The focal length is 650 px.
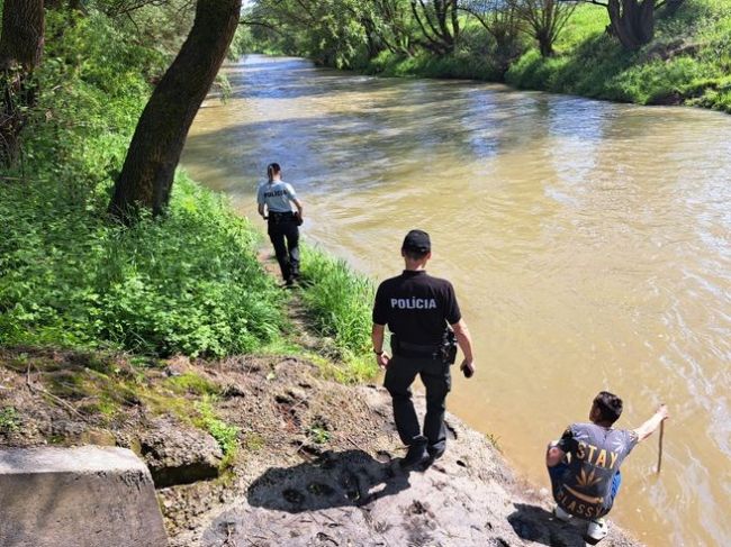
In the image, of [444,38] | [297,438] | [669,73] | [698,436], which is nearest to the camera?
[297,438]

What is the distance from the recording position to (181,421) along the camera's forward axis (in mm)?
4207

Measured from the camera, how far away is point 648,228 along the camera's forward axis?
35.0ft

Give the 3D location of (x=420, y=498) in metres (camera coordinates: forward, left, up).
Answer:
(4.35, -0.37, -1.51)

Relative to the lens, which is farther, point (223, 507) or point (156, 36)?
point (156, 36)

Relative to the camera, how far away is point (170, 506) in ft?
12.5

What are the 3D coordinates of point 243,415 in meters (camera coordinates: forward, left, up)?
(4.68, 0.88, -1.02)

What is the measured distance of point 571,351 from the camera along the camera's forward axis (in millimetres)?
6965

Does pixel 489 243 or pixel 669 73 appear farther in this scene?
pixel 669 73

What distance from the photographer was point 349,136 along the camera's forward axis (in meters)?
21.1

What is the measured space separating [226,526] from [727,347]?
18.3ft

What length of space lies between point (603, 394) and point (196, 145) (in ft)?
62.1

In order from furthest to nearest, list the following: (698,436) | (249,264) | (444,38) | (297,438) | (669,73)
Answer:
1. (444,38)
2. (669,73)
3. (249,264)
4. (698,436)
5. (297,438)

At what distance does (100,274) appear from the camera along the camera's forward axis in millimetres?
5684

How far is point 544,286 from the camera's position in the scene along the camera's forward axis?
864cm

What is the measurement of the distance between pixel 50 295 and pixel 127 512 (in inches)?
96.5

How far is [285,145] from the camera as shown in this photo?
66.3 ft

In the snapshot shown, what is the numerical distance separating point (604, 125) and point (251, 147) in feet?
35.8

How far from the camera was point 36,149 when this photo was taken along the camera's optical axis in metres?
8.50

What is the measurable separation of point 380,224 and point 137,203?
512cm

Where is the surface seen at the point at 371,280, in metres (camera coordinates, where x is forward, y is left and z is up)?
(9.09, -0.09, -0.09)

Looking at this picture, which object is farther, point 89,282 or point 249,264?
point 249,264

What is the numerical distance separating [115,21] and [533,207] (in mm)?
9665
